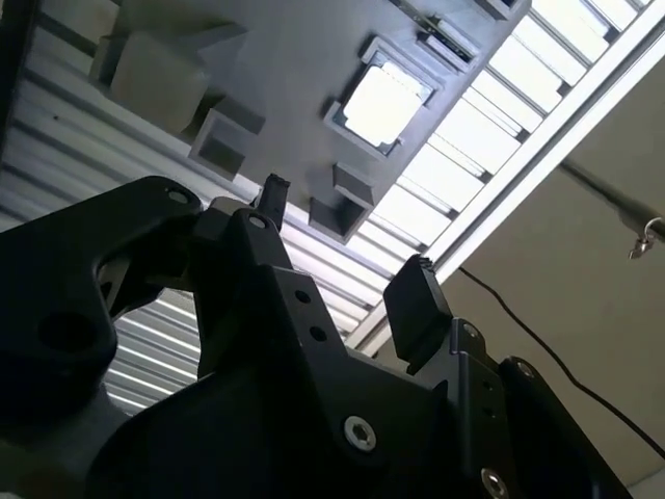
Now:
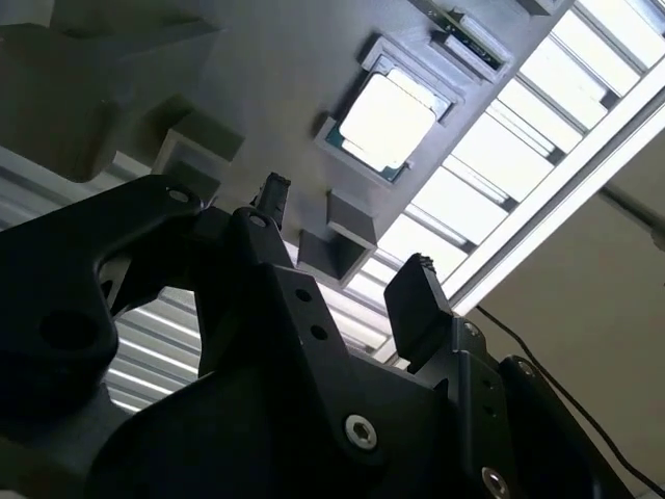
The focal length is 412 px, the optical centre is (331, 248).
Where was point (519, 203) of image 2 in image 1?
[493, 175]
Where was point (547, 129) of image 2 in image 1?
[513, 112]
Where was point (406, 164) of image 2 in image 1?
[398, 141]
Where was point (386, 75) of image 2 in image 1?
[380, 67]
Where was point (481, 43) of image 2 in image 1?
[455, 41]
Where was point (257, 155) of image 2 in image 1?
[276, 133]
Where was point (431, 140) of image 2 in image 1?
[418, 121]
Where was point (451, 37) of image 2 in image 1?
[431, 37]
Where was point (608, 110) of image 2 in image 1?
[562, 97]
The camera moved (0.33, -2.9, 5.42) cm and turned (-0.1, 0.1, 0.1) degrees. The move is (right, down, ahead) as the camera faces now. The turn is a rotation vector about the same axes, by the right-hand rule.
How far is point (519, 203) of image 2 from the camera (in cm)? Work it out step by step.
In image 1: (493, 175)
Lens distortion: small
Corrected for the turn = (493, 175) rotated by (0.1, -0.1, -0.1) degrees = (492, 174)
Disparity in y = 174 − 203 = -29 px
Pixels from centre = 174 − 248 = -74 px
Depth = (focal length × move down − pixels from centre × move ahead) ÷ disparity = (412 × (-2.9) − (-74) × 5.42) ÷ (-29) = (-1194.8 − (-401.08)) ÷ (-29) = -793.72 ÷ (-29) = 27.4 cm
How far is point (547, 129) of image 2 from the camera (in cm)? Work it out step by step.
In image 1: (513, 112)
Lens distortion: small
Corrected for the turn = (513, 112) rotated by (0.1, -0.1, -0.1) degrees = (512, 111)
Disparity in x = 512 − 547 = -35 px
Pixels from centre = 512 − 331 = 181 px
Depth = (focal length × move right − pixels from centre × move ahead) ÷ disparity = (412 × 0.33 − 181 × 5.42) ÷ (-35) = (135.96 − 981.02) ÷ (-35) = -845.06 ÷ (-35) = 24.1 cm
